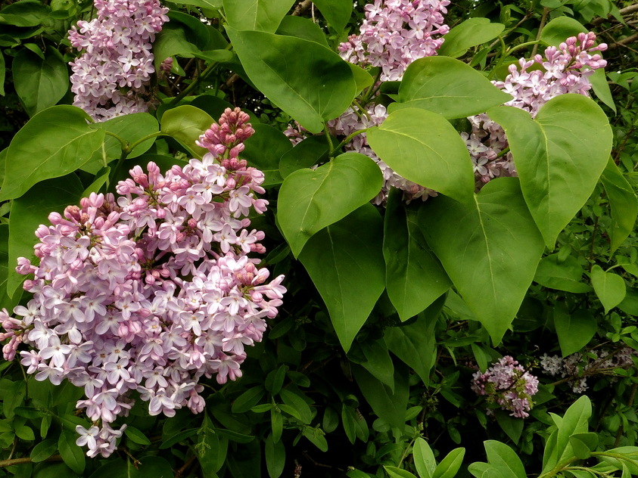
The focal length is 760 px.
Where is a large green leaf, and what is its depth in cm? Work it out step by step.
Position in the image: (486, 250)
Endpoints: (474, 198), (500, 339)
Span in pixels = √((500 - 474)² + (339 - 198)²) = 143 px
Physical span ≈ 8.5 cm
Depth = focal length × physical span / span in pixels = 760 × 8.5 / 143 = 45.2 cm
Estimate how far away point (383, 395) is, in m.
0.56
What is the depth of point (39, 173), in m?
0.45
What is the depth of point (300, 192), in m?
0.43
